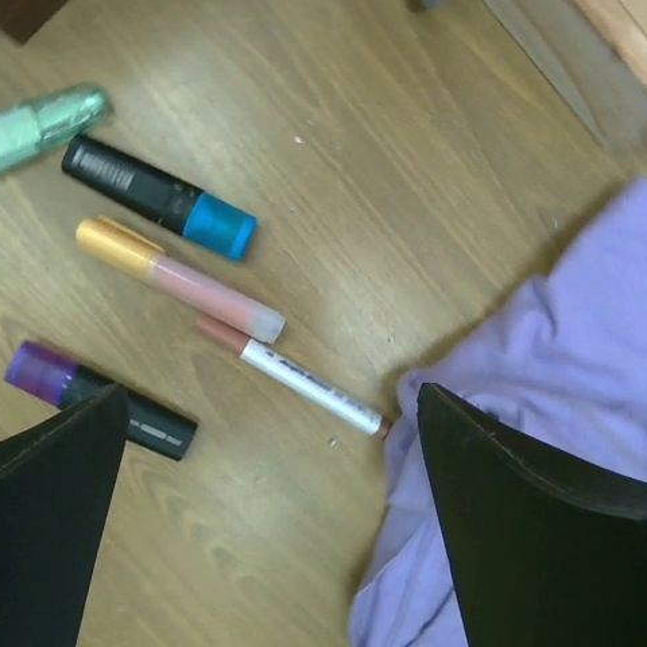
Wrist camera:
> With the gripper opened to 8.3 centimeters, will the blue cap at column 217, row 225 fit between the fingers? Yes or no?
Yes
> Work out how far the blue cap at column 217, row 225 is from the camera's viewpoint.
28 centimeters
